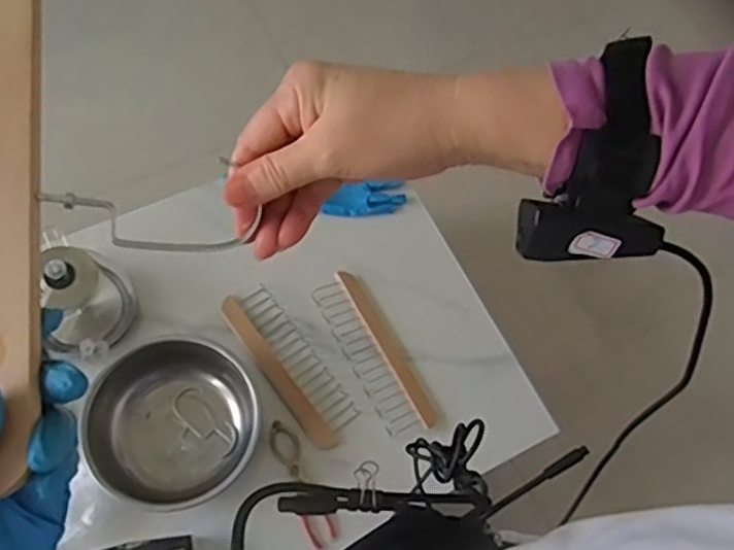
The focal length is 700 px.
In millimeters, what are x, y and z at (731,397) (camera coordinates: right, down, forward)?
(643, 216, 1230)

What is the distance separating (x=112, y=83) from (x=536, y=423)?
1270mm

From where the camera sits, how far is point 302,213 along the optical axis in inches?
14.55

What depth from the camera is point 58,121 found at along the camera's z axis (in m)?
1.644

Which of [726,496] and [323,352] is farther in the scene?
[726,496]

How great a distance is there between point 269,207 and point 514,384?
2.506 ft

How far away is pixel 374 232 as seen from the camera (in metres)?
1.105

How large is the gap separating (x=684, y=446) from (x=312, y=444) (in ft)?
2.426

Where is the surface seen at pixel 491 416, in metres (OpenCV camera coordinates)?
(0.183, 0.209, 1.026)

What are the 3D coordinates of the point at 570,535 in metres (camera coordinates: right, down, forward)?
(0.113, 0.144, 0.386)

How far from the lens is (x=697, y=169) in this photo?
0.314 metres

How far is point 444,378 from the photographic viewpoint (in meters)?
1.042

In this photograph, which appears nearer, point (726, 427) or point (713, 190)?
point (713, 190)

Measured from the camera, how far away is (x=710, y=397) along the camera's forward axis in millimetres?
1247

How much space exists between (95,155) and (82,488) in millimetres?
1029

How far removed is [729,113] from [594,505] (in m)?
1.188

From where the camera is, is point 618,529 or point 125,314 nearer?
point 618,529

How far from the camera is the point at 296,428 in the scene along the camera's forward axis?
0.990m

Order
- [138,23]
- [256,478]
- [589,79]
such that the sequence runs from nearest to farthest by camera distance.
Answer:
[589,79]
[256,478]
[138,23]

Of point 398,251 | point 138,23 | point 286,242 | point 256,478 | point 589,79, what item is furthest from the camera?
point 138,23

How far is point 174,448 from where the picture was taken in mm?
964

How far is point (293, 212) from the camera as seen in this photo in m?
0.368

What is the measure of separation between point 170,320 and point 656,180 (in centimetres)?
84.3
